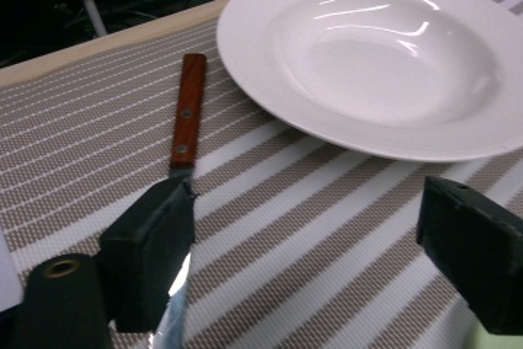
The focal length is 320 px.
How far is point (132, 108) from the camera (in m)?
0.200
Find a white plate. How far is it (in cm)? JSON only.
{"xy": [419, 80], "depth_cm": 22.1}
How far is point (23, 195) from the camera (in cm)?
16.1
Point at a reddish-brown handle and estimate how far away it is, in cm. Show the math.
Position in the image: (193, 61)
Endpoints: (176, 110), (199, 112)
Size in pixels = sqrt((199 - 176)^2 + (112 - 110)^2) = 23 px
True size ≈ 1.4 cm
Distance from the camera = focal length * true size / size in pixels = 320 * 1.4 / 23 = 19.5 cm
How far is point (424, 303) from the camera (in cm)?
14.0
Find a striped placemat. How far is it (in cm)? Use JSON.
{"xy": [315, 277], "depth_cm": 14.4}
